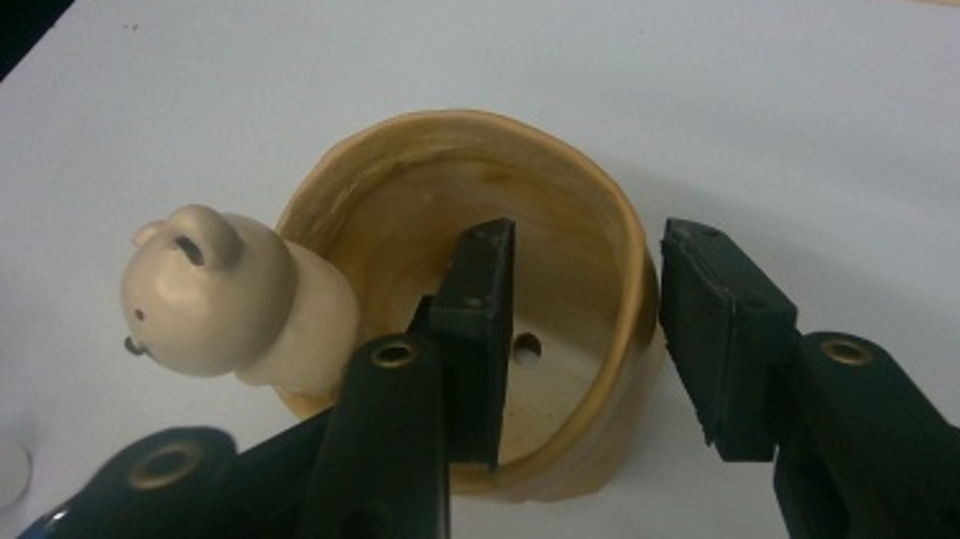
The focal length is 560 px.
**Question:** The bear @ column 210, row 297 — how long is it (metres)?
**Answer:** 0.035 m

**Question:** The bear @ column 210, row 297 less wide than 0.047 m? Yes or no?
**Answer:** Yes

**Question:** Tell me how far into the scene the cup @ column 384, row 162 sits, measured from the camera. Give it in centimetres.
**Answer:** 9.4 cm

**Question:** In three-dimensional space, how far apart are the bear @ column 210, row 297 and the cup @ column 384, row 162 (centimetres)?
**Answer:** 3.3 cm

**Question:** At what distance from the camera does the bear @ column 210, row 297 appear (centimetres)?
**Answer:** 7.8 cm

